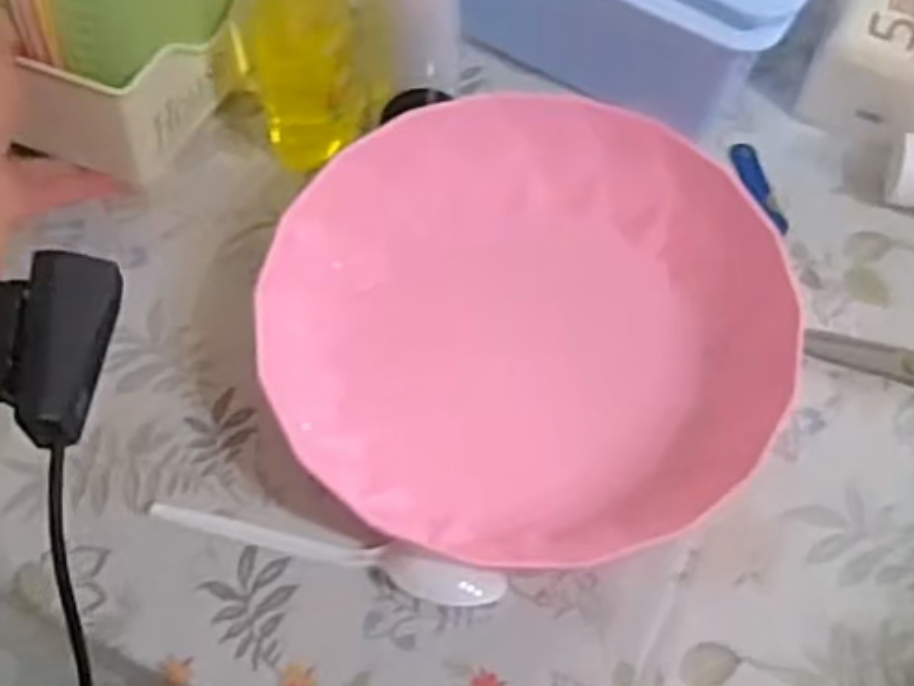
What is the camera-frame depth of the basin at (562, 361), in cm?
51.4
